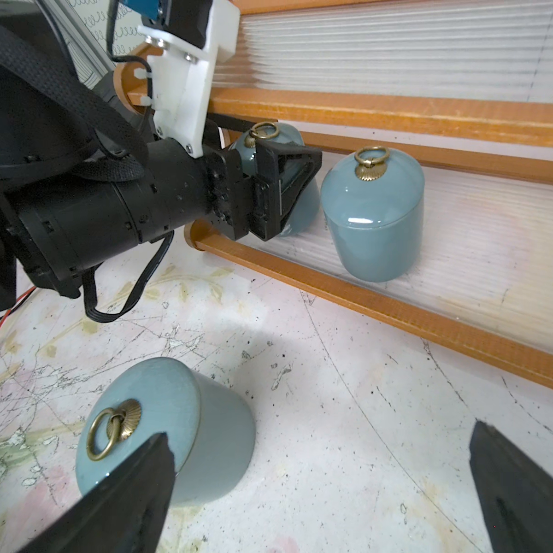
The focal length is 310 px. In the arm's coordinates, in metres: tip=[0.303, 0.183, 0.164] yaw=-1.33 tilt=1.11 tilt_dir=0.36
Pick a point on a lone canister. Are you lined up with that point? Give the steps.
Lone canister: at (216, 421)
Going straight down, the gripper lands at: (372, 483)
Gap right in the image ≈ -0.091 m
Gap up in the image ≈ 0.028 m
Image right, in the arm's axes = (cos(yaw), sin(yaw)) = (cos(-1.33), sin(-1.33)) = (0.238, -0.971)
Image up, in the arm's axes = (-sin(yaw), cos(yaw)) = (0.971, 0.238)
Move = gap right * image right + gap up * image up = -0.091 * (0.238, -0.971) + 0.028 * (0.971, 0.238) = (0.006, 0.095) m
New position = tip + move = (0.303, 0.183) + (0.006, 0.095) = (0.309, 0.278) m
Distance to move = sqrt(0.006^2 + 0.095^2) = 0.095 m
Lined up (within 0.02 m)? 0.095 >= 0.02, so no
